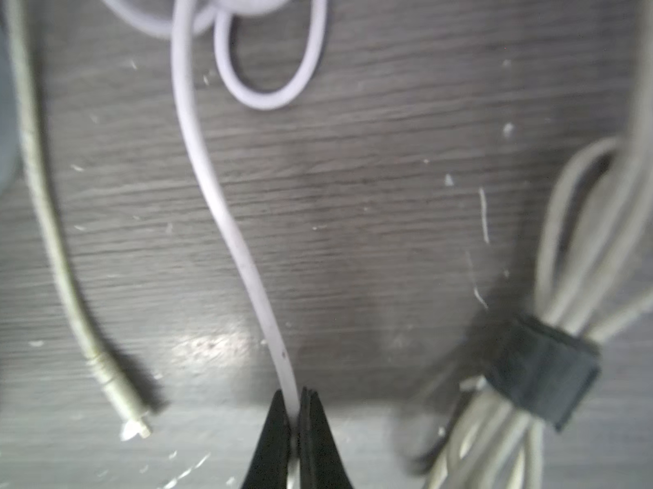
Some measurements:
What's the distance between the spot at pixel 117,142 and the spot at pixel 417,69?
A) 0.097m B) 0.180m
A) 0.097m
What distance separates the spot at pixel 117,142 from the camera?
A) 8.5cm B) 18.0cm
A) 8.5cm
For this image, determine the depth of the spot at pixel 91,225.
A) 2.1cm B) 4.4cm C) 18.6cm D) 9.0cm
D) 9.0cm
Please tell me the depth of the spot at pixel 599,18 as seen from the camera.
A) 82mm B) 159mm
A) 82mm
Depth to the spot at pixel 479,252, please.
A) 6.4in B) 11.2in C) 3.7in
C) 3.7in
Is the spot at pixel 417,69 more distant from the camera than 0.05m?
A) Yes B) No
A) Yes
